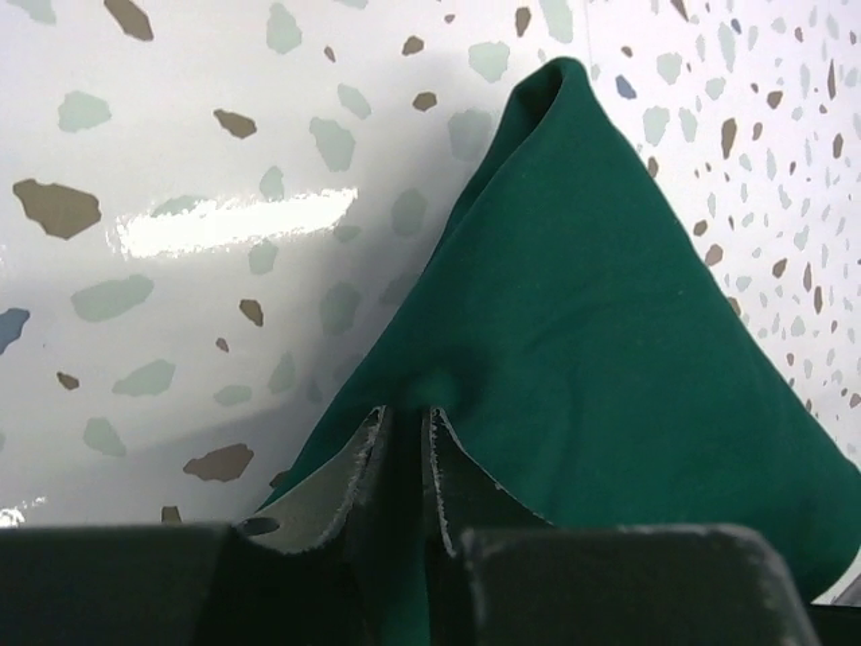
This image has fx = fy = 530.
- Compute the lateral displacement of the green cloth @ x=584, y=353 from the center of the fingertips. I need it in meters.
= right by 0.062
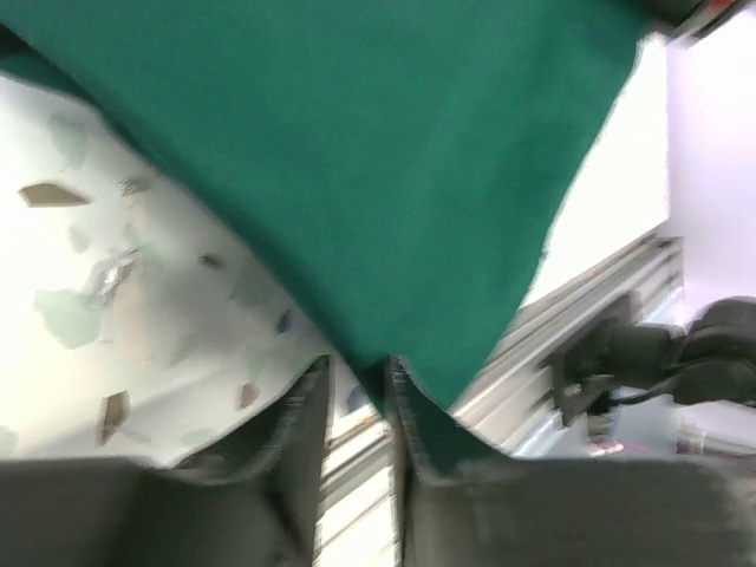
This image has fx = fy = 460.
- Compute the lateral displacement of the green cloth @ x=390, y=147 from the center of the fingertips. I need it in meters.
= right by 0.010
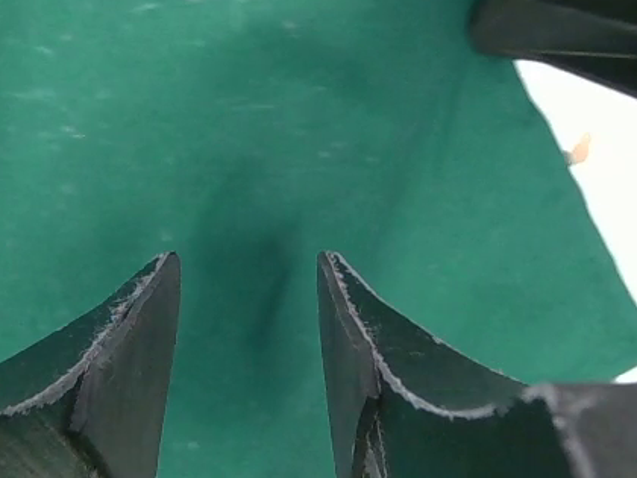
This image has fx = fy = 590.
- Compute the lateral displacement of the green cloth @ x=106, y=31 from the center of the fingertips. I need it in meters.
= left by 0.046
